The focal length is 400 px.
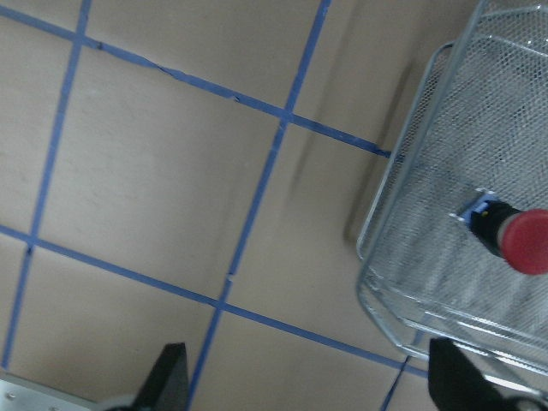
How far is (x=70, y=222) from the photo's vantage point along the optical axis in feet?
1.55

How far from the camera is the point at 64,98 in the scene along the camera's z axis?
0.44 m

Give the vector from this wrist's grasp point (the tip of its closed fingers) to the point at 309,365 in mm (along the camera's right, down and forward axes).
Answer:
(31, 143, 341)

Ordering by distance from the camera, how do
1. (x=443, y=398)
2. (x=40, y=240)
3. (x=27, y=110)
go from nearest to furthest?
(x=443, y=398), (x=27, y=110), (x=40, y=240)

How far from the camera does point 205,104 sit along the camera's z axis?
0.44 meters

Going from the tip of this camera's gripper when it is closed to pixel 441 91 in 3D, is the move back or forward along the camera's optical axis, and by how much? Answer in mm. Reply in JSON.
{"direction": "forward", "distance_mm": 116}

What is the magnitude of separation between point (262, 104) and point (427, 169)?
0.19m

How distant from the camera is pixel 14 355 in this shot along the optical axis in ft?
1.69

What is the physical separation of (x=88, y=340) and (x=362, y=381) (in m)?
0.35

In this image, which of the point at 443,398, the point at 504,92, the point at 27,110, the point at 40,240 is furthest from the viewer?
the point at 40,240

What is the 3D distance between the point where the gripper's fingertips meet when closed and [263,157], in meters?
0.31

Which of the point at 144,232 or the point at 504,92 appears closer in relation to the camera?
the point at 504,92

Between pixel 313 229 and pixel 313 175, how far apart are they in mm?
64

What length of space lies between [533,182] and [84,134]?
50.2 cm

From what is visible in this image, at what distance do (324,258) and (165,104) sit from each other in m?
0.25

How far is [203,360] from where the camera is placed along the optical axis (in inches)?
19.90

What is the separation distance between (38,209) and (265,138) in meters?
0.28

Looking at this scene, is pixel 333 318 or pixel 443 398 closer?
pixel 443 398

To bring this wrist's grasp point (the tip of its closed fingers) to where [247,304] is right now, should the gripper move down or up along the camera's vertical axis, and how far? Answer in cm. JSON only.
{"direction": "down", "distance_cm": 6.3}

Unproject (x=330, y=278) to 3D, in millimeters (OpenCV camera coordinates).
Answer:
(65, 87, 476)

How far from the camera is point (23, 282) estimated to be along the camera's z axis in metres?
0.49

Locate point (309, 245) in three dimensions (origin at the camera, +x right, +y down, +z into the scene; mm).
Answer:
(40, 47, 468)

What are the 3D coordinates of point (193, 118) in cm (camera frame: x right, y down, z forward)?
(-9.2, -9.7, 44.3)

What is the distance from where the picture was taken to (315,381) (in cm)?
50.6

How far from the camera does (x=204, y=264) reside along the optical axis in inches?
18.83

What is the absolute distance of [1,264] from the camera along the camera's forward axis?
48.8cm

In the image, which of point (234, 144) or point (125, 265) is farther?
point (125, 265)
